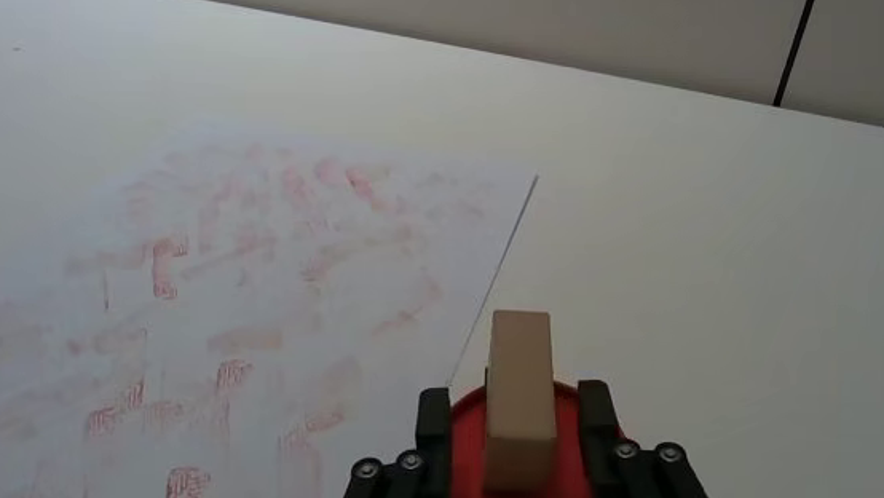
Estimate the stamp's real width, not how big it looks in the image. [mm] 17
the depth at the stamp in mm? 162
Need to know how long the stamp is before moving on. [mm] 48
